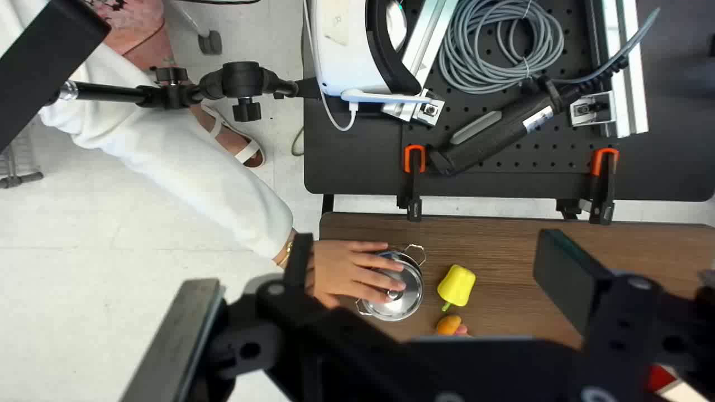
front-most of the spot at (666,202), the table located at (503,268): The table located at (503,268)
Euclidean distance the spot at (478,80) to the table located at (503,268): 309 mm
farther target (the spot at (329,224), the spot at (76,329)): The spot at (76,329)
range to the spot at (65,195): 1413 mm
Euclidean the spot at (523,80)–the spot at (65,195): 1508 mm
the spot at (616,194) depth estimate: 615 mm
